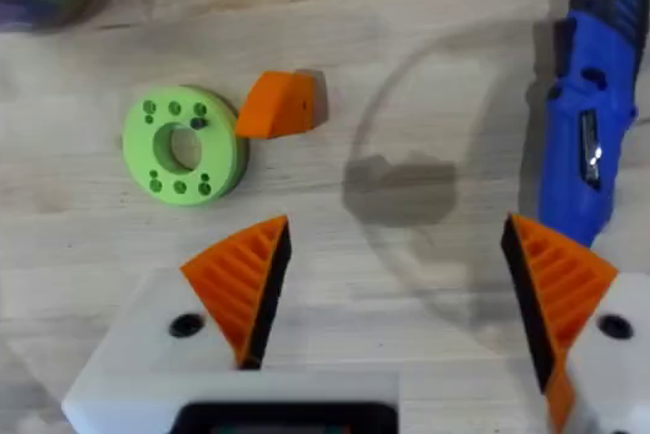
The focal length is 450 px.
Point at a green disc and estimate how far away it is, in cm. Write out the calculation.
Pixel: (179, 107)
Edge pixels: (156, 90), (209, 200)
Span in the image = √((209 − 156)² + (200 − 90)²) = 122 px
Physical span ≈ 8.6 cm
Depth = focal length × physical span / span in the image = 450 × 8.6 / 122 = 31.7 cm
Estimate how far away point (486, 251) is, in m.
0.34
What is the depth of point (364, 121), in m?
0.33
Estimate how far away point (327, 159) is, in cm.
33.8
